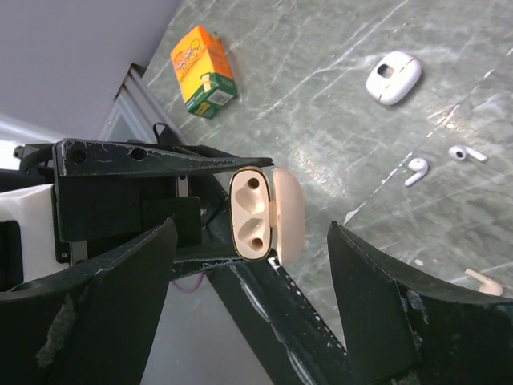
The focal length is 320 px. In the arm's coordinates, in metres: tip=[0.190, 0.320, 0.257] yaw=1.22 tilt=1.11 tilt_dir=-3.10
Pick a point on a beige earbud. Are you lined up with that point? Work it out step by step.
Beige earbud: pixel (483, 281)
Going straight down, the gripper lands at: (290, 228)
Error right in the picture ≈ 0.078 m
Error up in the picture ≈ -0.049 m
Picture right, in the arm's axes = (cos(yaw), sin(yaw)) = (cos(1.22), sin(1.22)) = (0.344, 0.939)
Picture up, in the arm's axes = (-sin(yaw), cos(yaw)) = (-0.939, 0.344)
Move = error right × picture right + error up × picture up = 0.078 × (0.344, 0.939) + (-0.049) × (-0.939, 0.344) = (0.073, 0.056) m
Target = tip + move = (0.190, 0.320) + (0.073, 0.056) = (0.263, 0.376) m
Length of the move = √(0.073² + 0.056²) = 0.092 m
Lined up (within 0.02 m)? 0.092 ≥ 0.02, so no
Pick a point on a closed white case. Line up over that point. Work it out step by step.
Closed white case: pixel (393, 77)
Going straight down, the gripper lands at: (290, 228)
Error right in the picture ≈ 0.012 m
Error up in the picture ≈ 0.153 m
Picture right, in the arm's axes = (cos(yaw), sin(yaw)) = (cos(1.22), sin(1.22)) = (0.344, 0.939)
Picture up, in the arm's axes = (-sin(yaw), cos(yaw)) = (-0.939, 0.344)
Move = error right × picture right + error up × picture up = 0.012 × (0.344, 0.939) + 0.153 × (-0.939, 0.344) = (-0.140, 0.064) m
Target = tip + move = (0.190, 0.320) + (-0.140, 0.064) = (0.050, 0.384) m
Length of the move = √((-0.140)² + 0.064²) = 0.154 m
Lined up already (within 0.02 m)? 0.154 ≥ 0.02, so no
